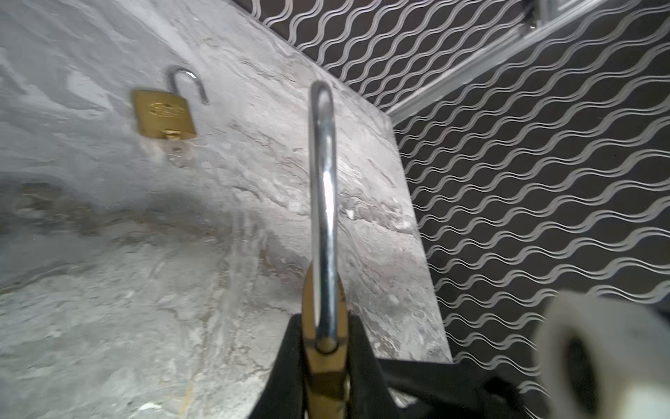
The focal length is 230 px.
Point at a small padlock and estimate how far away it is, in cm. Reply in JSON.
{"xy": [161, 108], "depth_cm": 22.7}
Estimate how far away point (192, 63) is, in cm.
28.5
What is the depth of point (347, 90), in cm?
57.4
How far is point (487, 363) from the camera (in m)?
0.54
